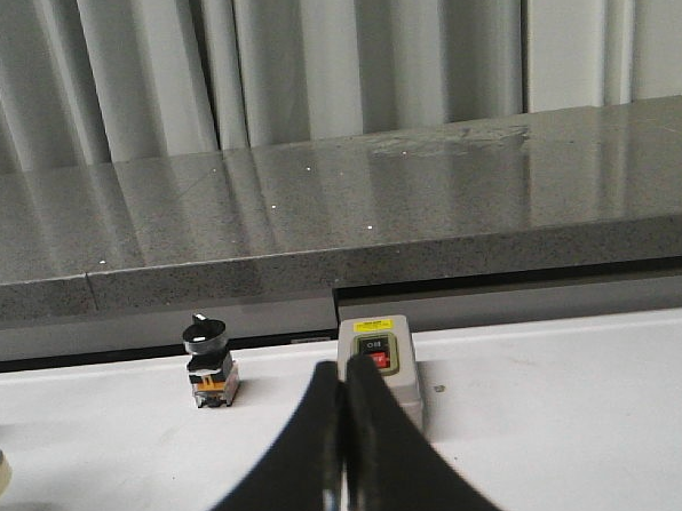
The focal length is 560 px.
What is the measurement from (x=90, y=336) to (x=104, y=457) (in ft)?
0.529

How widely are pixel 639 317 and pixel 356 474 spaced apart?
0.509 meters

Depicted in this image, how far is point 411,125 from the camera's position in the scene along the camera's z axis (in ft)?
3.743

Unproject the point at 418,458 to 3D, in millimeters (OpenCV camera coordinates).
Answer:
(10, 27, 77)

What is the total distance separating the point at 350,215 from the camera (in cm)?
60.3

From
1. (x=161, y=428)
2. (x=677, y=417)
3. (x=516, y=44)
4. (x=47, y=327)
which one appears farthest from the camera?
(x=516, y=44)

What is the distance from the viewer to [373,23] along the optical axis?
106.3 cm

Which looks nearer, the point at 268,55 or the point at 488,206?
the point at 488,206

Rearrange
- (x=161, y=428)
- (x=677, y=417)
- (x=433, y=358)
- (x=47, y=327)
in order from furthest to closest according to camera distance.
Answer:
(x=47, y=327), (x=433, y=358), (x=161, y=428), (x=677, y=417)

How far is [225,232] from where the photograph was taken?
59.9cm

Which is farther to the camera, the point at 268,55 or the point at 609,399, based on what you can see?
the point at 268,55

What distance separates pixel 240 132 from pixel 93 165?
0.989 ft

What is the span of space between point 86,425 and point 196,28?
837 mm

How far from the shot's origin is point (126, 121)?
1.132 metres

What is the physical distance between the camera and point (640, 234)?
1.606ft

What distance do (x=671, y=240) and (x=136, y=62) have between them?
99.0 cm

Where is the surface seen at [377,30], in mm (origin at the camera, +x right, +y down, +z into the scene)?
(69, -430, 1073)

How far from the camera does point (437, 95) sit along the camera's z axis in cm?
109.2

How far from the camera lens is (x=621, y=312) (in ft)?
1.736

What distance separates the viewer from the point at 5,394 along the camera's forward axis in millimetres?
530

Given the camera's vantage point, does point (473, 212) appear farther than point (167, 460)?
Yes

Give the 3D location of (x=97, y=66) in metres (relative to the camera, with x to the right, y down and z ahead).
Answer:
(-0.464, -0.360, 1.078)

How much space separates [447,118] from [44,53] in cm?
79.9
